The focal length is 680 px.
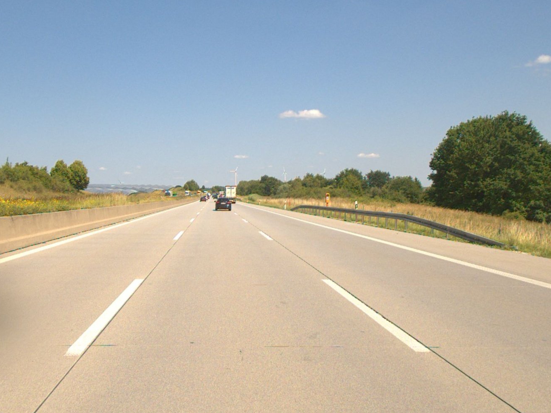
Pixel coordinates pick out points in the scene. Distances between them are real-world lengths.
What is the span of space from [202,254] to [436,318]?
9.48m

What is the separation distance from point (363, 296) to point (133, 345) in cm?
467

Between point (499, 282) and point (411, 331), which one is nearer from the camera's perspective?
point (411, 331)

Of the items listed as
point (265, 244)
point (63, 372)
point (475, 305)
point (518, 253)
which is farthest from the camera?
point (265, 244)

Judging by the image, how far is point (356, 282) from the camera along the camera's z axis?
483 inches

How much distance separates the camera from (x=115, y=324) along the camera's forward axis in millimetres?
7894

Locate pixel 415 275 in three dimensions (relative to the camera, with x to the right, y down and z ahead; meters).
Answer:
(2.79, 1.31, 13.74)

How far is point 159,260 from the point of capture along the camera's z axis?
1586 centimetres

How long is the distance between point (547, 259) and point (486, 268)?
3.18m

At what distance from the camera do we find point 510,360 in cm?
655

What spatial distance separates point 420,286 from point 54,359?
7.19 m

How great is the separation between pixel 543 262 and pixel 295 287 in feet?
26.6

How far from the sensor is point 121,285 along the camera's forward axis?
1132 cm

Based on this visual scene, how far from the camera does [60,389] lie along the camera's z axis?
5183mm

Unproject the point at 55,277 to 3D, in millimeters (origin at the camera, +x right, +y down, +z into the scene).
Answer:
(-4061, 1262, 12286)

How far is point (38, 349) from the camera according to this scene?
6.59 m

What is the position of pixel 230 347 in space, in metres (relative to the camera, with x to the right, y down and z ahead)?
(-0.46, 1.36, 6.82)

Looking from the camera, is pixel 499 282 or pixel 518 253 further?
pixel 518 253

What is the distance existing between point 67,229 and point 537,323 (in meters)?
20.1

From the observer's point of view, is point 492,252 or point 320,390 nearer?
point 320,390

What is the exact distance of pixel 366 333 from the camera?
7755mm

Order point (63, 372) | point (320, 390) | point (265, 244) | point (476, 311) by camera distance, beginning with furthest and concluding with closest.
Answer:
point (265, 244)
point (476, 311)
point (63, 372)
point (320, 390)

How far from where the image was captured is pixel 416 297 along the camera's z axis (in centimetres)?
1053
